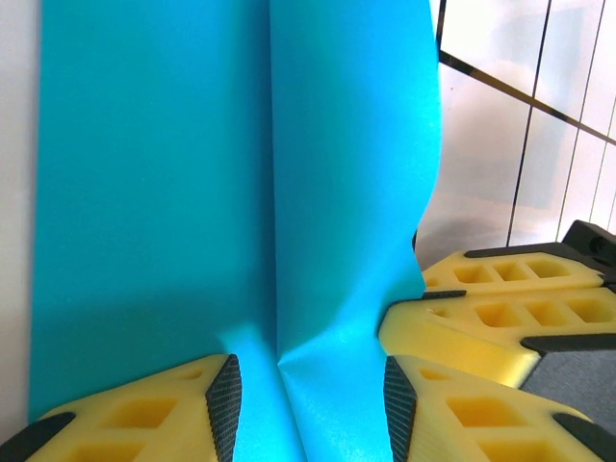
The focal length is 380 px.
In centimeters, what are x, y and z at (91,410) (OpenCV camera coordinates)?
(-3.7, 3.0, 6.4)

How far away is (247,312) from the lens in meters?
0.10

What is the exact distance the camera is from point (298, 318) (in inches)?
3.77

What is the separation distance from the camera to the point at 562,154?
251mm

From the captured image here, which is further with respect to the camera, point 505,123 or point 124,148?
point 505,123

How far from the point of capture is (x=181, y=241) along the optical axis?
0.08 metres

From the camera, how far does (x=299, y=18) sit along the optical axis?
2.92 inches

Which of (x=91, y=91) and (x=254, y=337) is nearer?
(x=91, y=91)

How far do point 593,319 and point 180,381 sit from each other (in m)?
0.11

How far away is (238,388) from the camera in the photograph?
0.306ft

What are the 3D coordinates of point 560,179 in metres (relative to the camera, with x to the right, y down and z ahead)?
(0.176, -0.037, 0.260)

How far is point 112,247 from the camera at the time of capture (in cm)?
7.1

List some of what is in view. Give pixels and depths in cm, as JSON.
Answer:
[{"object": "sheet", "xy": [173, 192], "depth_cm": 7.7}]

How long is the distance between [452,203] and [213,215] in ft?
0.36

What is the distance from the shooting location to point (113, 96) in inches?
2.60

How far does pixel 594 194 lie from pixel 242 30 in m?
0.38

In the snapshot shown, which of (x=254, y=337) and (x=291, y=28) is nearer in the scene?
(x=291, y=28)
